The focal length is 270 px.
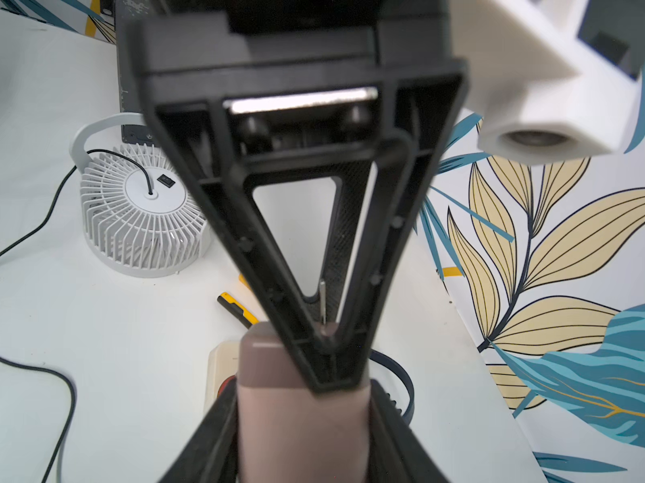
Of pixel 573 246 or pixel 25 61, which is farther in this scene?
pixel 573 246

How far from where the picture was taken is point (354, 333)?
0.244 feet

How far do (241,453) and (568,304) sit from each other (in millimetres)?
573

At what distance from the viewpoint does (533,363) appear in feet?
1.671

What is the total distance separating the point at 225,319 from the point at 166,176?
0.526 ft

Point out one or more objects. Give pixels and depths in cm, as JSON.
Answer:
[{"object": "mauve adapter", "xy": [272, 389], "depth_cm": 7.9}]

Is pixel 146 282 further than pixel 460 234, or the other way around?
pixel 460 234

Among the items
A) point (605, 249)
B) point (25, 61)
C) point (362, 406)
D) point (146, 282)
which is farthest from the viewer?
point (605, 249)

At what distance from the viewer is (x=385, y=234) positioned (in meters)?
0.066

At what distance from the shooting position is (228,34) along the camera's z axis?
0.046m

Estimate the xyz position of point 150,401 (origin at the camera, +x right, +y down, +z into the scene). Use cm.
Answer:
(-15.6, 13.5, 23.6)

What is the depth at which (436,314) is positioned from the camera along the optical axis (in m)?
0.531

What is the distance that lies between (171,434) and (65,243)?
0.203 m

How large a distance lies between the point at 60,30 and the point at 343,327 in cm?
58.5

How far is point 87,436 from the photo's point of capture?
0.669ft

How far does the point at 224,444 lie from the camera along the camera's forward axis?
7.0cm

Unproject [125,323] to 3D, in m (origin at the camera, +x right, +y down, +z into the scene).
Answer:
(-0.193, 0.074, 0.252)

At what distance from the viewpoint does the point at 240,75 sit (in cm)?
4.7
